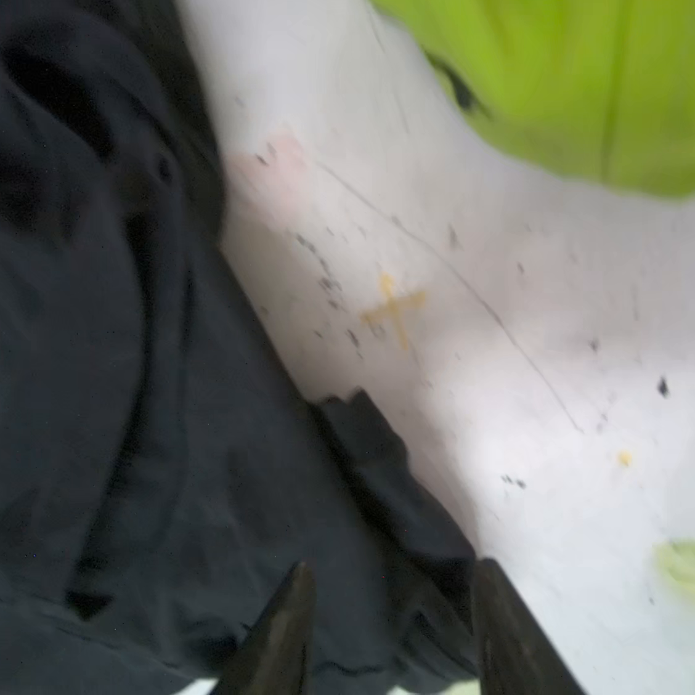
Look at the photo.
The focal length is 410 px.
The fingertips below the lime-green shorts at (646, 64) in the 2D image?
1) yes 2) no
1
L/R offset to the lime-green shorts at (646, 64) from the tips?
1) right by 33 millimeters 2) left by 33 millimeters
1
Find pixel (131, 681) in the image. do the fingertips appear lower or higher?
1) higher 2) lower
1
